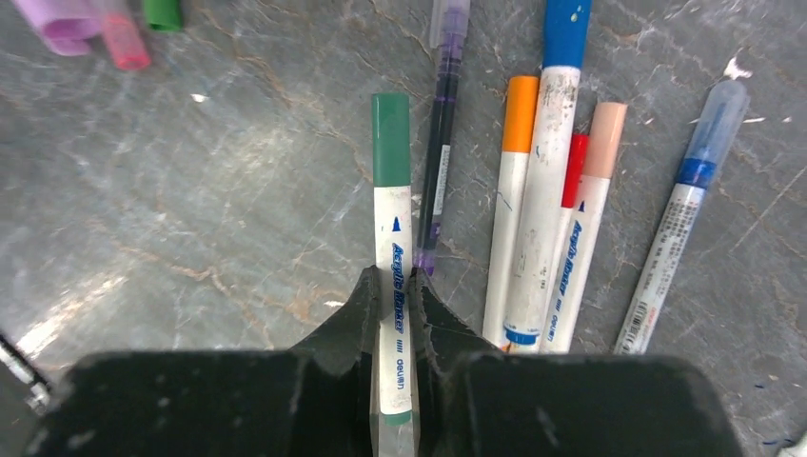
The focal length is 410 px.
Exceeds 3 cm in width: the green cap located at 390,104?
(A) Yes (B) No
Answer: B
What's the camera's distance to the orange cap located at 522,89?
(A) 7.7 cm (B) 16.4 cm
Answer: B
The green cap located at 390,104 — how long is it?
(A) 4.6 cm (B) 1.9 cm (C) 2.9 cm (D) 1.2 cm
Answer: C
